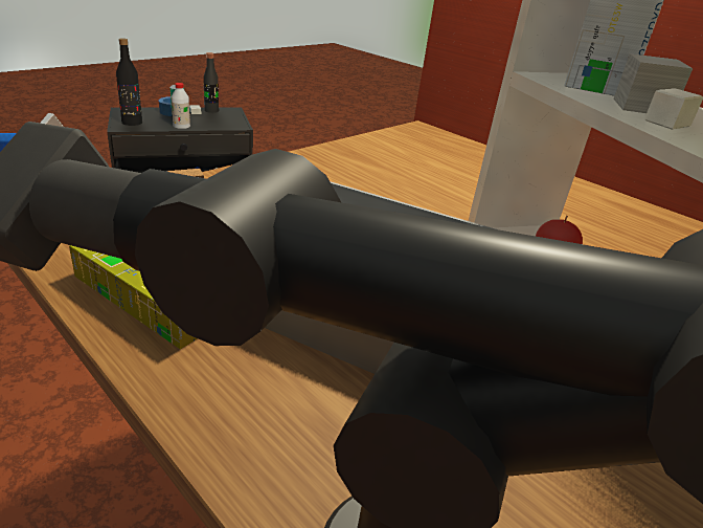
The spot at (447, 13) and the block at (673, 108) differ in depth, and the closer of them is the block at (673, 108).
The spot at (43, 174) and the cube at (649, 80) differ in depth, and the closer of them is the spot at (43, 174).
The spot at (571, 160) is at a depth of 83 cm.
